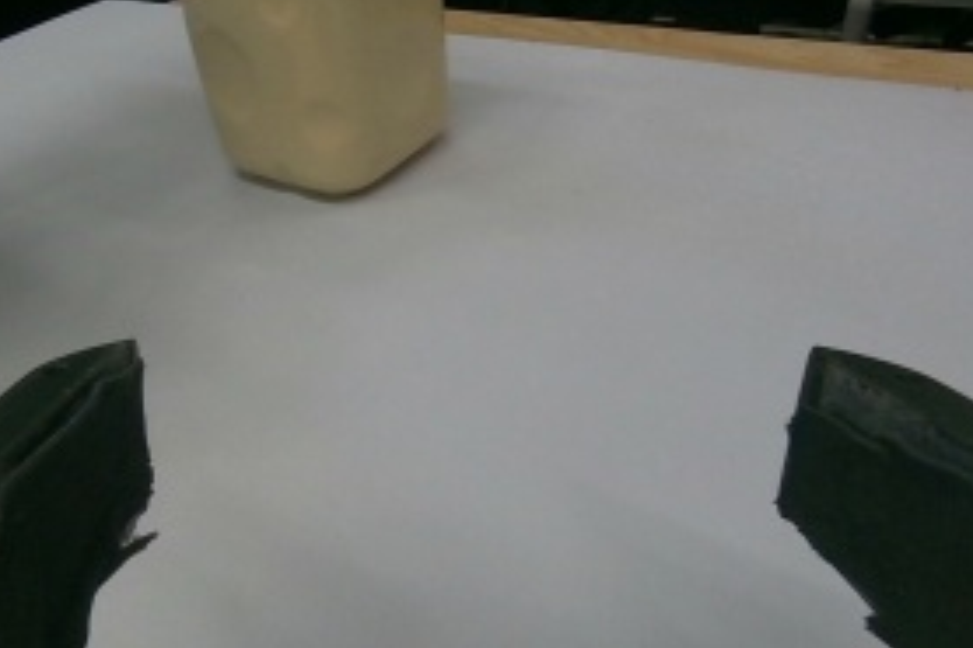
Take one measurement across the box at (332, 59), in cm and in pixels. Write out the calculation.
Real size ≈ 10.0 cm
Edge pixels: (197, 59), (446, 59)
Apparent size = 446 − 197 = 249 px
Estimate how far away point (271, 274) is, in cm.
27.8
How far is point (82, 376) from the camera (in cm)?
8.0
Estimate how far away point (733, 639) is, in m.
0.15
